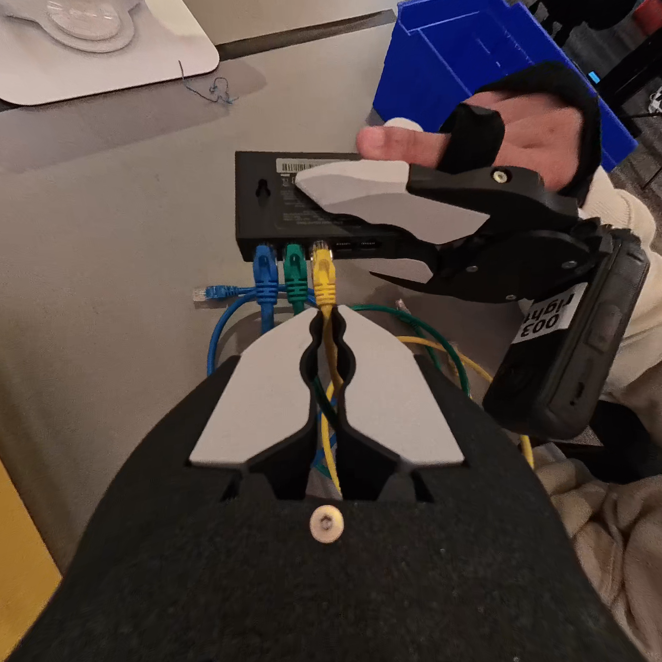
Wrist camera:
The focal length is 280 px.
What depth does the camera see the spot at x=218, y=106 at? 322 mm
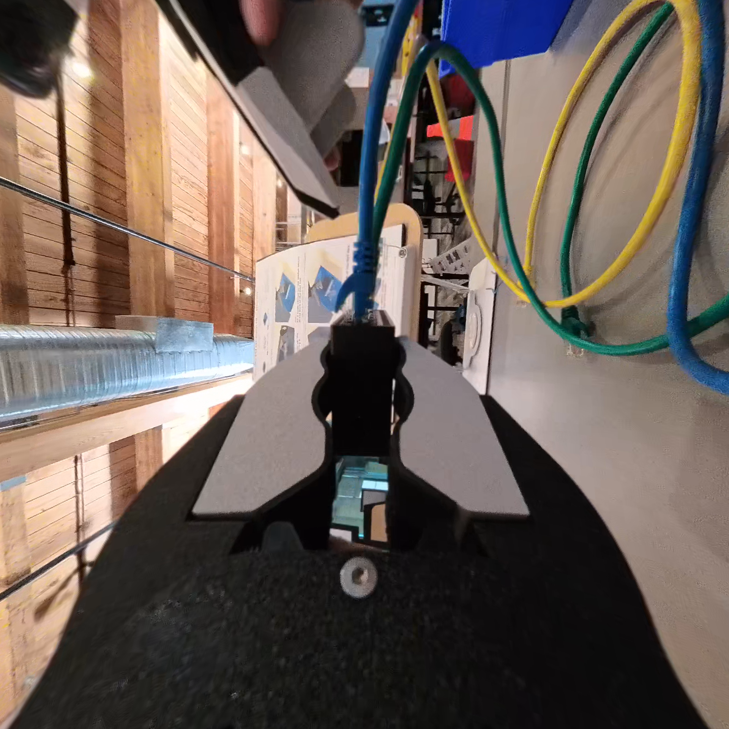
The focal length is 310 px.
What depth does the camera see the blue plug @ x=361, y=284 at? 108 mm
